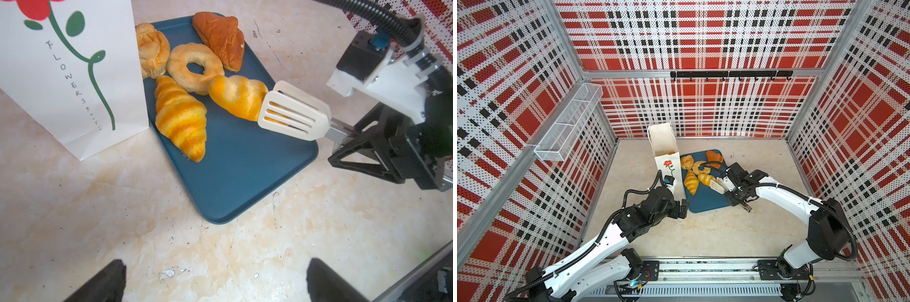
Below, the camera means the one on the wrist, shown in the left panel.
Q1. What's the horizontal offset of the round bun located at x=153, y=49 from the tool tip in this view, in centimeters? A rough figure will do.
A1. left 10 cm

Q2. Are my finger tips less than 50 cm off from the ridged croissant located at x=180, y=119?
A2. yes

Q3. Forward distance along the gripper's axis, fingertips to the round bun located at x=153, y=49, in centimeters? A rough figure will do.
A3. ~29 cm

